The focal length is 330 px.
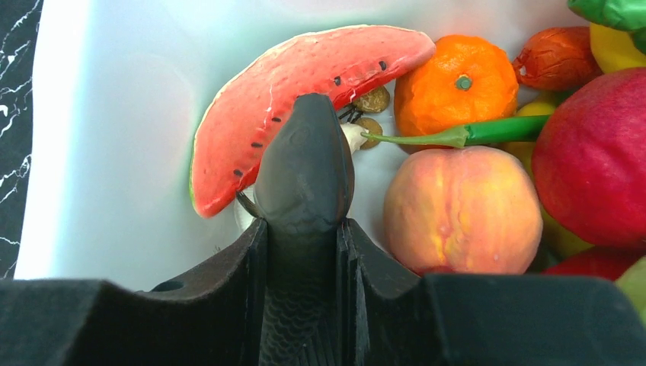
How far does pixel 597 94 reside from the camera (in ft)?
0.422

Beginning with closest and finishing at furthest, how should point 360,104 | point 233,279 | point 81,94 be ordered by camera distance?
1. point 233,279
2. point 81,94
3. point 360,104

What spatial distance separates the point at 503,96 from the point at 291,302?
0.497 feet

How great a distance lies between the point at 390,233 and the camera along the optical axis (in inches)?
6.93

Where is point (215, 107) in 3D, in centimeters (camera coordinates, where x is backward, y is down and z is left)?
(-18.1, -4.4, 5.9)

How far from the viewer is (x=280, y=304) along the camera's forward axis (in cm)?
13.2

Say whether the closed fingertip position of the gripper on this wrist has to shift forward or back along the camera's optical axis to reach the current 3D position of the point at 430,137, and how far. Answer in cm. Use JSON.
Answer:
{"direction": "forward", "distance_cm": 1.8}

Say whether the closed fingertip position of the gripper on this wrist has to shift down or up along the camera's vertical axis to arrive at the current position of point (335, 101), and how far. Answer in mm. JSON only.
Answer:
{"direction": "up", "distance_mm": 63}

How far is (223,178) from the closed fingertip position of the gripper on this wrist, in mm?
48

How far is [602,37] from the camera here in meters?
0.154

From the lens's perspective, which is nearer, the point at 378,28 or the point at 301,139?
the point at 301,139

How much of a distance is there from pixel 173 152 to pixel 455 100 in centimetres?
14.8

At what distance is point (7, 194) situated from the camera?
0.286m

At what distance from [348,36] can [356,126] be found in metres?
0.051

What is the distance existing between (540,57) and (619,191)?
0.099 meters

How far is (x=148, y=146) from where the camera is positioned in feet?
0.477

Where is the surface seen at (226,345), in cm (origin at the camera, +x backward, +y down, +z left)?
(-6.4, 3.1, 1.9)

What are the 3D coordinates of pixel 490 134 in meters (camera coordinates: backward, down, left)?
(-0.164, -0.026, -0.084)

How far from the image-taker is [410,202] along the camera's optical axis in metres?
0.165

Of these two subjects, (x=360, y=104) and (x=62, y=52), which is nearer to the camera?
(x=62, y=52)

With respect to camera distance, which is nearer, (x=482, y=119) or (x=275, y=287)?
(x=275, y=287)

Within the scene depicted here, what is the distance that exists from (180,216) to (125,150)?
44mm

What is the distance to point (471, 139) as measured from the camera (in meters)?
0.164

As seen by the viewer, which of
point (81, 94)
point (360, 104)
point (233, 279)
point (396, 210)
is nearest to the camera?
point (233, 279)

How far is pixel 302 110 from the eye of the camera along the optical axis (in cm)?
14.7

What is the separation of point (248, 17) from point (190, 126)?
68 millimetres

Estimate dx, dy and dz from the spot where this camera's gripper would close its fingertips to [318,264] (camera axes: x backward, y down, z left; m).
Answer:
(0.018, 0.014, -0.006)
